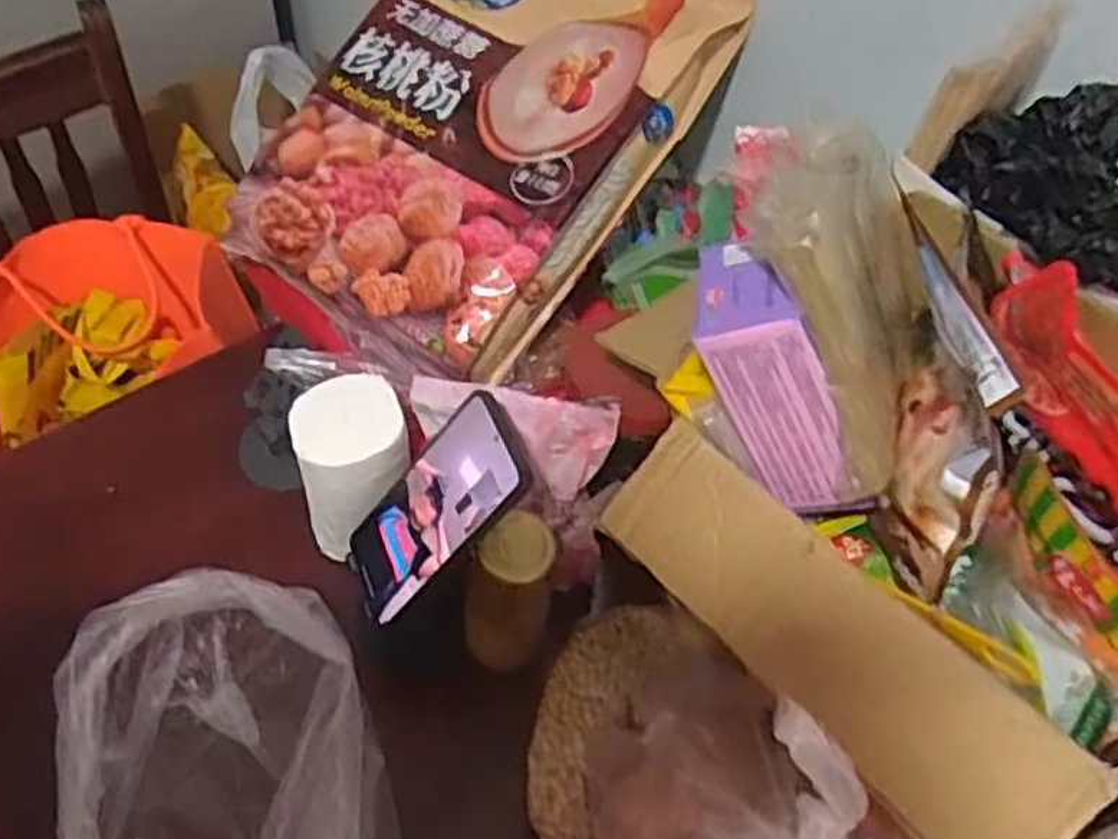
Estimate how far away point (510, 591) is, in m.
0.595
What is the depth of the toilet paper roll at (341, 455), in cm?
68.6
